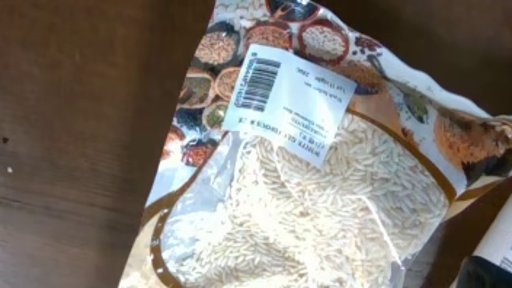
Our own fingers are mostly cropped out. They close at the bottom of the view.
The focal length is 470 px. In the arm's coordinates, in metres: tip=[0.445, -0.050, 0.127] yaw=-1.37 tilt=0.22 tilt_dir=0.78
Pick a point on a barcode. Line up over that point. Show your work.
Barcode: pixel (255, 90)
Spot straight below the gripper: (256, 124)
Gap right in the image ≈ 0.000 m
Gap up in the image ≈ 0.015 m
Image right, in the arm's axes = (cos(yaw), sin(yaw)) = (cos(-1.37), sin(-1.37)) = (0.199, -0.980)
Image up, in the arm's axes = (-sin(yaw), cos(yaw)) = (0.980, 0.199)
Move = gap right × image right + gap up × image up = 0.000 × (0.199, -0.980) + 0.015 × (0.980, 0.199) = (0.015, 0.003) m
Target = tip + move = (0.445, -0.050) + (0.015, 0.003) = (0.460, -0.047) m
Distance to move = √(0.015² + 0.003²) = 0.015 m
Lined up before moving (within 0.02 m)? 0.015 < 0.02, so yes
